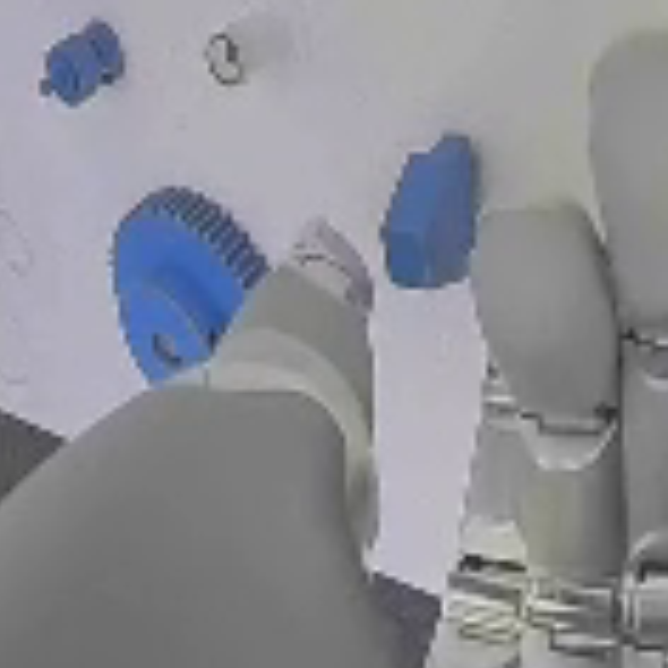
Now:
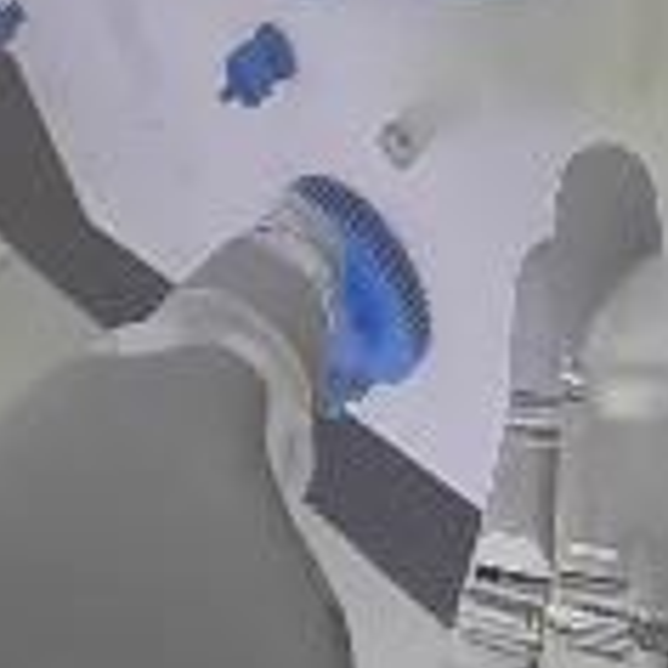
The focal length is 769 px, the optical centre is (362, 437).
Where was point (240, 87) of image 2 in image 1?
[62, 83]
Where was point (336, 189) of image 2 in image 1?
[172, 191]
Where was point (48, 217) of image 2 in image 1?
out of view
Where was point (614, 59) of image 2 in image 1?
out of view
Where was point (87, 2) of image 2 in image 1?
out of view
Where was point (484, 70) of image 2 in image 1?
out of view
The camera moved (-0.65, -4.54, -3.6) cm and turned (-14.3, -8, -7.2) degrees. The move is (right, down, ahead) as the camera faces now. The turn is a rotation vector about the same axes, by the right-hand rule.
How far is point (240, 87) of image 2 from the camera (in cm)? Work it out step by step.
Match in image 1: (62, 83)
Lens distortion: too large to triangulate
Estimated depth ≈ 19.2 cm
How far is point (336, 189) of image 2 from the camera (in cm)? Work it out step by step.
Match in image 1: (172, 191)
Lens distortion: too large to triangulate
Estimated depth ≈ 21.3 cm
